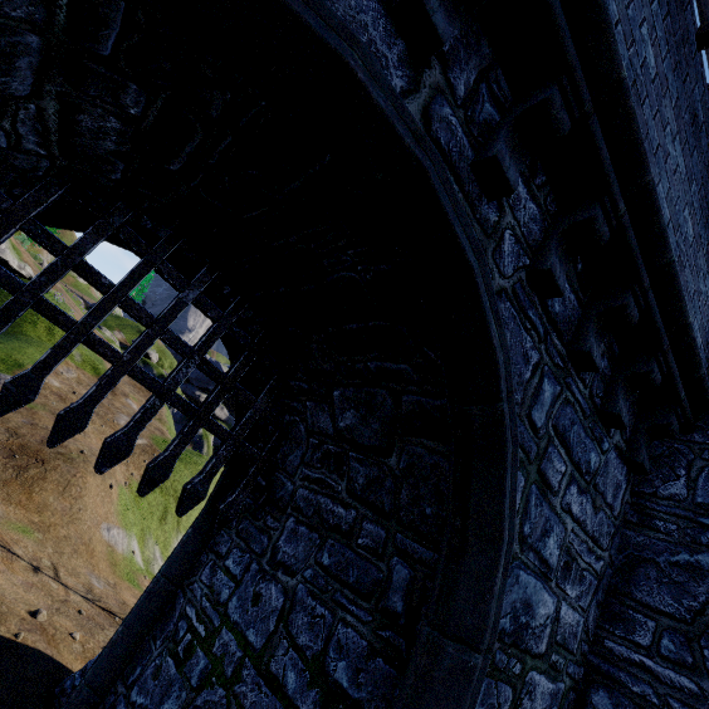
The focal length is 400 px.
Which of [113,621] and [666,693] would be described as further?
[113,621]

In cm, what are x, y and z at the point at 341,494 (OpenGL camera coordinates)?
(-14, -146, -416)

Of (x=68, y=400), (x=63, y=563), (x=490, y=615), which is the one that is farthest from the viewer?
(x=68, y=400)

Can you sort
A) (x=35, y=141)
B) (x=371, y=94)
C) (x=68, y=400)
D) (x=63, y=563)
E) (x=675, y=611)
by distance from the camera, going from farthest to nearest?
(x=68, y=400) > (x=63, y=563) > (x=675, y=611) > (x=35, y=141) > (x=371, y=94)

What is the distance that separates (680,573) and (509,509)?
3.09 m

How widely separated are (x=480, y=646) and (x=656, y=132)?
14.8 feet

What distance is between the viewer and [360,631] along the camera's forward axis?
334 centimetres

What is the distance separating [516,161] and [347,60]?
1617 mm

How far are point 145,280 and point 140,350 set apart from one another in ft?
232

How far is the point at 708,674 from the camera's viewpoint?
373 centimetres

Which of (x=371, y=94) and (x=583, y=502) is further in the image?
(x=583, y=502)

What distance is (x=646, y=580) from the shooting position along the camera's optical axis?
14.5ft

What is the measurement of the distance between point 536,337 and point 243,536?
13.9 feet

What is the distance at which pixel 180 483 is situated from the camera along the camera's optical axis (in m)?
26.3

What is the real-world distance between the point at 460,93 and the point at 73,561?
690 inches

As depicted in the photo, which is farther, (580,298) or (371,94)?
(580,298)

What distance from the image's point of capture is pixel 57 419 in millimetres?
3761

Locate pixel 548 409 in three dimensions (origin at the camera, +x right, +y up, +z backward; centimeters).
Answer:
(174, -49, -360)

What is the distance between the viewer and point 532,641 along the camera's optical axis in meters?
3.54

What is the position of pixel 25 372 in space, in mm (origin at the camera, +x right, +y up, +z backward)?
(-2972, -168, -3607)

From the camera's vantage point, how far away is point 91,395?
3.92 m

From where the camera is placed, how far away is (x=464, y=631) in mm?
2662

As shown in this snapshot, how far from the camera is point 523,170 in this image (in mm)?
3232
